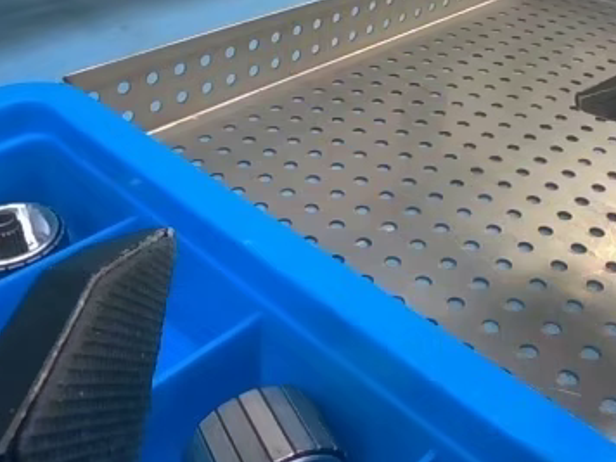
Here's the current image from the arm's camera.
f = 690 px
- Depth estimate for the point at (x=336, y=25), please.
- roughly 377 mm
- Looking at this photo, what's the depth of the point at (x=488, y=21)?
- roughly 442 mm
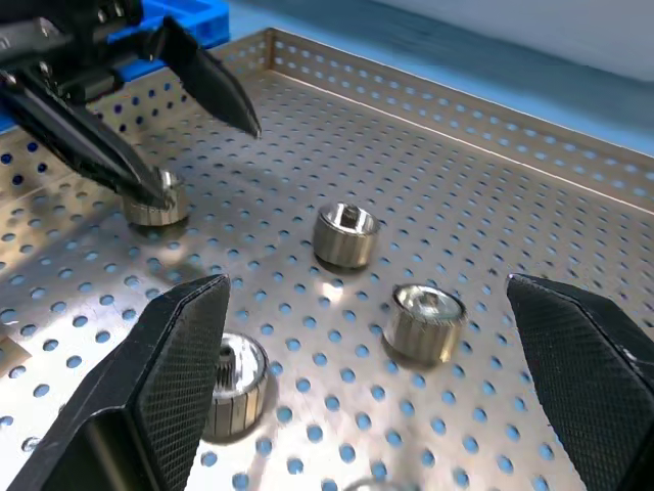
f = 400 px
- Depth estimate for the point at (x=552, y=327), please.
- roughly 83 mm
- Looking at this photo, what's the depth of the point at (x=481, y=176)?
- roughly 316 mm
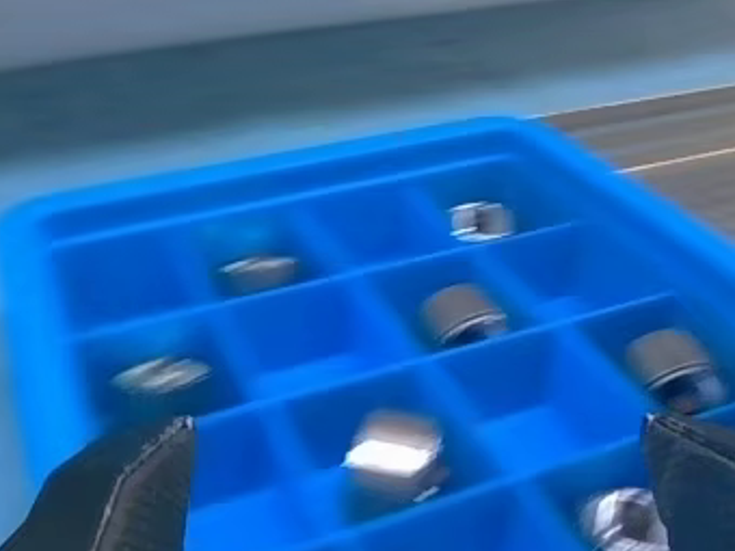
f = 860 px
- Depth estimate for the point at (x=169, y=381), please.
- roughly 270 mm
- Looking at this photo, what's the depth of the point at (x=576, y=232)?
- roughly 343 mm
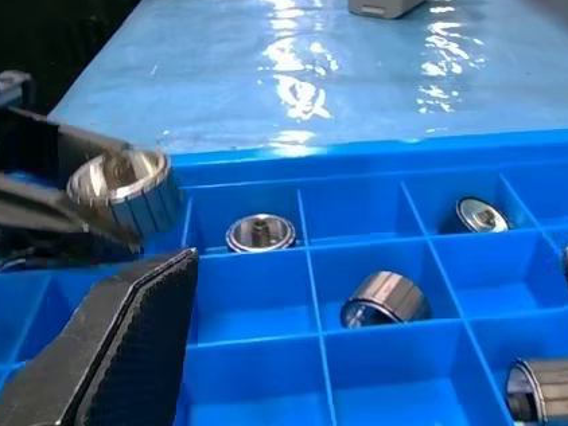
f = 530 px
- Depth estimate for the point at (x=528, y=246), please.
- roughly 230 mm
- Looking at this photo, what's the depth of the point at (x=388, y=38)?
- roughly 588 mm
